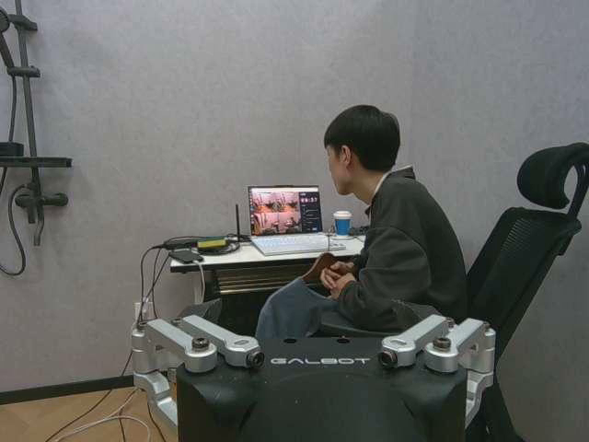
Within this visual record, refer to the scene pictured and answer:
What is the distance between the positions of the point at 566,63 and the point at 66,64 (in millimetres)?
1897

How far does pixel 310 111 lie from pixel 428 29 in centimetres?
71.7

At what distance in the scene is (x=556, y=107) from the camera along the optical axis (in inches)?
46.40

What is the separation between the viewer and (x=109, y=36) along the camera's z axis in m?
1.56

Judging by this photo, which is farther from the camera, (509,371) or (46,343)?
(46,343)

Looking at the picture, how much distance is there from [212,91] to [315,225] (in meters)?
0.80

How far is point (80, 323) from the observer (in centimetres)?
169.9

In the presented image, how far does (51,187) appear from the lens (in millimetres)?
1588

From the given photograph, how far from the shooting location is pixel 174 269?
124.8cm

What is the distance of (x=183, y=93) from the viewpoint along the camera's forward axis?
65.81 inches

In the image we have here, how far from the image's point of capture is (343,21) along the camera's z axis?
1806mm

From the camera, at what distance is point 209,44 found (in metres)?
1.67

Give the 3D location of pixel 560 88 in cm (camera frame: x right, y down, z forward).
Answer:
(87.7, -43.7, 116.3)

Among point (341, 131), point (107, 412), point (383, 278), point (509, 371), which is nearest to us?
point (383, 278)

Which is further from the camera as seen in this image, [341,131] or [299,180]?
[299,180]

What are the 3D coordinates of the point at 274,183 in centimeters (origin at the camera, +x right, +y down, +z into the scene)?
(-8.1, -20.1, 183.9)

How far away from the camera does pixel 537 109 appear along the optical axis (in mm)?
1244

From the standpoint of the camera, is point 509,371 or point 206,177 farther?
point 206,177

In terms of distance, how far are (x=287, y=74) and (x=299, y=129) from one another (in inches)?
10.75

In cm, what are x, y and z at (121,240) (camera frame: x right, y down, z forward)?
(-80.0, 8.4, 169.2)

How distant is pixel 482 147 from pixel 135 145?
152.0cm

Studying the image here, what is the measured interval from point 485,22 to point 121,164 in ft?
5.48

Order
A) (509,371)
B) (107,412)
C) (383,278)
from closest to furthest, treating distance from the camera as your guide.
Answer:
(383,278) < (509,371) < (107,412)
